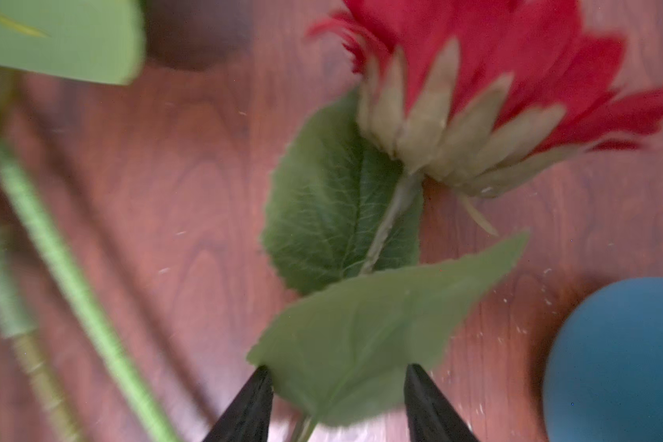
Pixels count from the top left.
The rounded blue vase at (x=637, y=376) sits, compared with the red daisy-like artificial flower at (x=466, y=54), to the right in the photo.
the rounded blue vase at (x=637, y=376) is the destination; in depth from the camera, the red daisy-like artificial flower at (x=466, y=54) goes farther
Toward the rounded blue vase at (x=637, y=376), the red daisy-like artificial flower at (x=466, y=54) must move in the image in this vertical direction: down.
